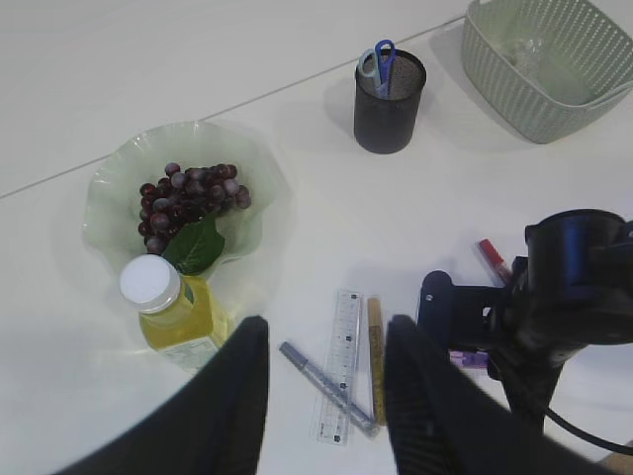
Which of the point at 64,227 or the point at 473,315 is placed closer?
the point at 473,315

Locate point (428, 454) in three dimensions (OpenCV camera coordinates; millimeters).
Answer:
(18, 38, 79)

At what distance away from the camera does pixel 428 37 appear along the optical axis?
73.2cm

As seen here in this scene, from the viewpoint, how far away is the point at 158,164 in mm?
617

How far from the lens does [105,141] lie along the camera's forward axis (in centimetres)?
67.2

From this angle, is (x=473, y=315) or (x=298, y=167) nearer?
(x=473, y=315)

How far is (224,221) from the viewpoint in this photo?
0.599m

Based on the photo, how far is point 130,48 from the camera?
75.1 centimetres

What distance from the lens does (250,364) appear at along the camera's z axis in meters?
0.095

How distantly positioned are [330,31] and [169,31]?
0.252m

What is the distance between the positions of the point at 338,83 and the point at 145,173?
0.969 feet

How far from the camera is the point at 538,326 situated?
0.303m

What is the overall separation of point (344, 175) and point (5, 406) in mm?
458

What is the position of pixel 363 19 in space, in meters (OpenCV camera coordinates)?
(0.071, -0.313, 0.757)

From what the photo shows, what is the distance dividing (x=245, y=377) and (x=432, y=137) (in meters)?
0.600

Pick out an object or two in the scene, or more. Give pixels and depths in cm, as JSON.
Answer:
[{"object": "silver glue pen", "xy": [326, 389], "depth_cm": 50.1}, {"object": "gold glue pen", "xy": [376, 360], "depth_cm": 51.4}, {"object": "bottle", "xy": [174, 312], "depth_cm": 37.9}, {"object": "pen holder", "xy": [389, 104], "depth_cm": 55.6}, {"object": "grape", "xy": [193, 193], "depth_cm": 53.7}, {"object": "basket", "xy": [585, 94], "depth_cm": 65.6}]

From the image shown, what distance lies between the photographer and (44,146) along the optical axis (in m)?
0.672

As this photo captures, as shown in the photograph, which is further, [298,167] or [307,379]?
[298,167]
